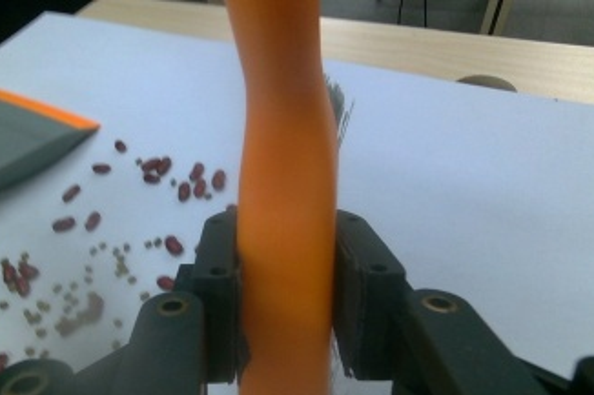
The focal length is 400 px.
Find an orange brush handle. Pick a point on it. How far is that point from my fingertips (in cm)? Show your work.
Where the fingertips would meet: at (276, 241), depth ≈ 11.2 cm
Orange brush handle: at (286, 208), depth ≈ 8.2 cm
Ahead = object depth - fingertip depth = 8.2 - 11.2 = -3.0 cm
Right of the fingertips ≈ 0.0 cm
Down from the fingertips ≈ -0.8 cm
Straight-line distance = √(ahead² + right² + down²) = √((-3.0)² + 0.0² + (-0.8)²) = 3.1 cm
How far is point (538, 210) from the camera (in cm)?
22.4
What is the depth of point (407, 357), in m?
0.069
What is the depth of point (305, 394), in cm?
8.4
